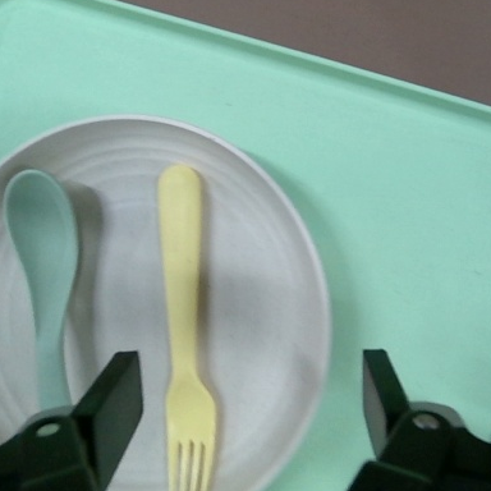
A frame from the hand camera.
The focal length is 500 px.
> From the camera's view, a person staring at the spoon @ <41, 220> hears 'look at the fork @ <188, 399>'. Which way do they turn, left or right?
right
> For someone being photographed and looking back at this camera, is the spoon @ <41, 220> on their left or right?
right
